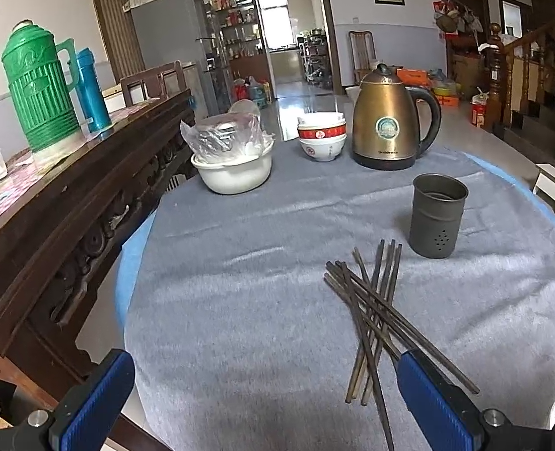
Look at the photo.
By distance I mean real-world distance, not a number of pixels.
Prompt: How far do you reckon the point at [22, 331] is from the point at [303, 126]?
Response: about 26.5 in

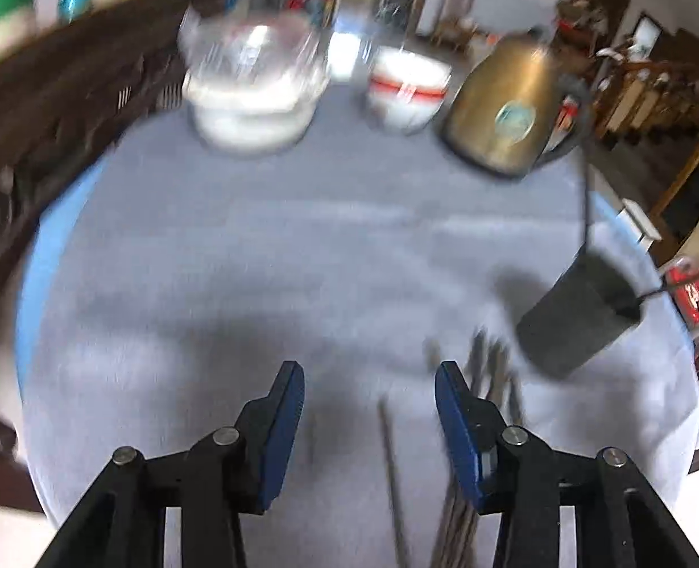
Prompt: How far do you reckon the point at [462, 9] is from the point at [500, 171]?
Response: about 168.8 in

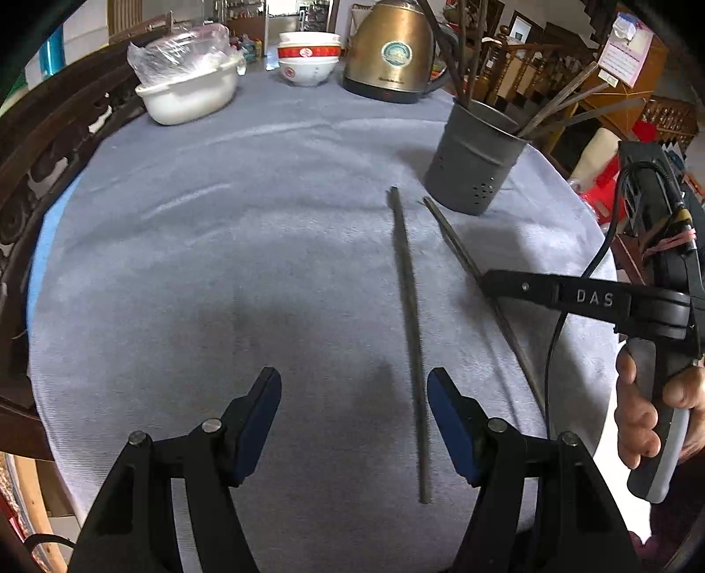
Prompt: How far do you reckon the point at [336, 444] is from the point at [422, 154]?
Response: about 12.7 in

